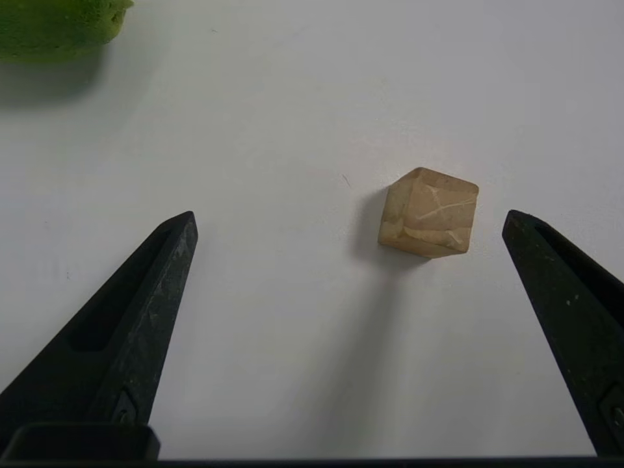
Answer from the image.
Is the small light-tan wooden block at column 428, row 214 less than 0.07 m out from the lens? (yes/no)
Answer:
no
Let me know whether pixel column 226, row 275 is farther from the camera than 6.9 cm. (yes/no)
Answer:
yes
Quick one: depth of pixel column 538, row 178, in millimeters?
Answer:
183 mm
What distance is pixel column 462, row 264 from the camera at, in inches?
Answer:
6.7 in
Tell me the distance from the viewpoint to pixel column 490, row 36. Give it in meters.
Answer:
0.189 m
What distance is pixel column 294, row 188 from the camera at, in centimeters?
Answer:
16.4 cm
